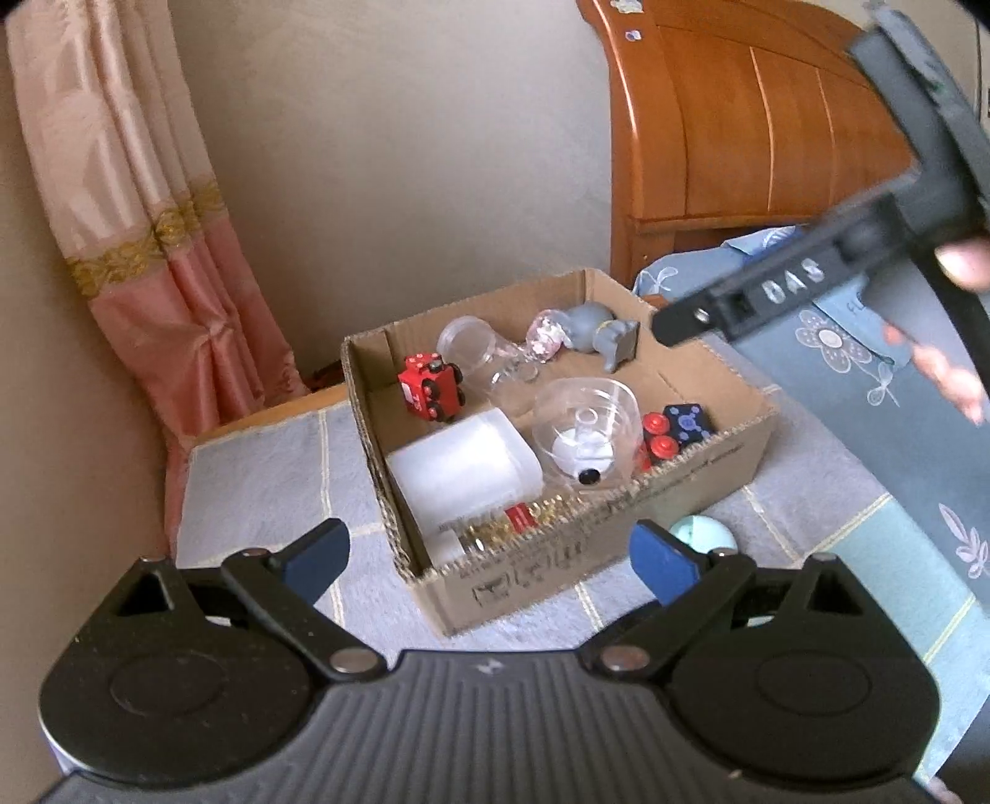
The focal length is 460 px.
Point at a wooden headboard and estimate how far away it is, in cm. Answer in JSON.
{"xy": [747, 121], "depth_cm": 69.1}
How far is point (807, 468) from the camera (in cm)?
31.1
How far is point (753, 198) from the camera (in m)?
0.787
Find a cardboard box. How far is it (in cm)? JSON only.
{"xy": [476, 590], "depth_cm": 22.6}
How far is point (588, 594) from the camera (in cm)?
26.8
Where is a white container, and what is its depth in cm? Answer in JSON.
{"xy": [472, 467], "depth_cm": 27.9}
